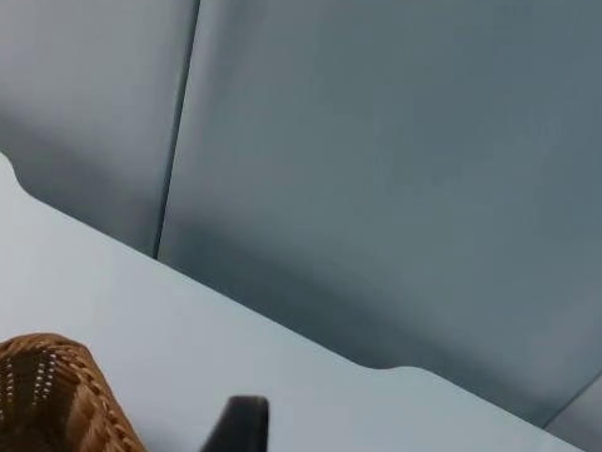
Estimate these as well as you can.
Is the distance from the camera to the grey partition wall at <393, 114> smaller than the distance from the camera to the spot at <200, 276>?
Yes
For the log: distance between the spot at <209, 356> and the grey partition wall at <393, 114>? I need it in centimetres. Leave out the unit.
24.7
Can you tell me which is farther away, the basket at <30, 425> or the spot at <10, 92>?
spot at <10, 92>
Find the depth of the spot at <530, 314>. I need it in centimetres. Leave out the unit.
61.8
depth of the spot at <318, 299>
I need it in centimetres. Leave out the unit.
71.7
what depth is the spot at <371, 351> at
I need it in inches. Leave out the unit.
28.8
